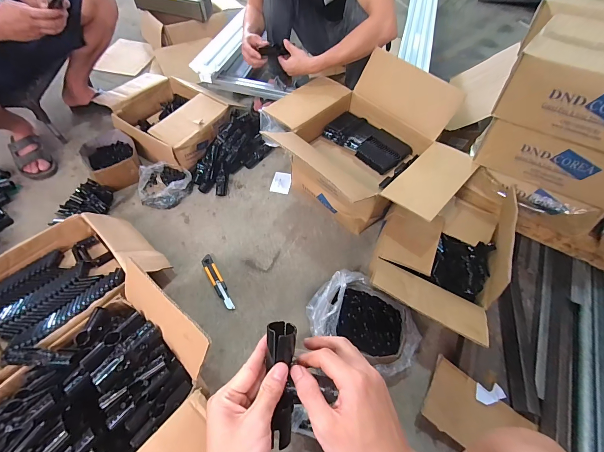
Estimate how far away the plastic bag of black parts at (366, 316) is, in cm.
75.7
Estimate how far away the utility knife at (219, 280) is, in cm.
86.4
